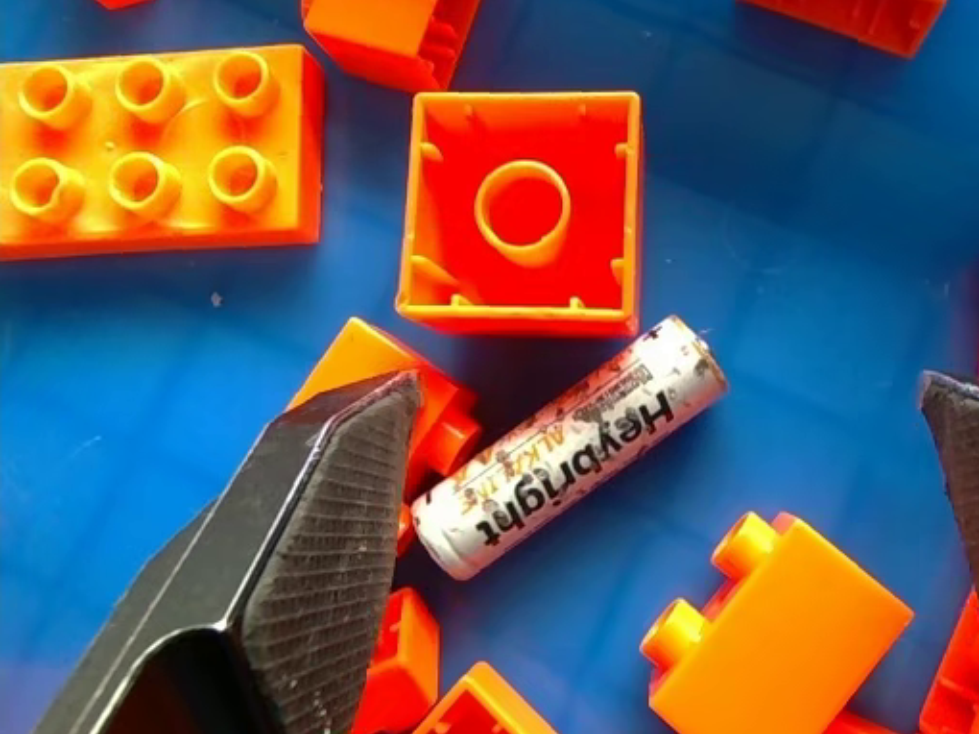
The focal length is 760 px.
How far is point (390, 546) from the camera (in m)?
0.089
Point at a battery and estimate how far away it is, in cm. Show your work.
Location: (571, 448)
Endpoints: (427, 550), (707, 347)
Size in the image = √((707 - 427)² + (550 - 347)²) = 346 px
Physical size ≈ 5.1 cm
Depth = focal length × physical size / size in the image = 760 × 5.1 / 346 = 11.2 cm
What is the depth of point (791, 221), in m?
0.131
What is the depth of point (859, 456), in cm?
12.5
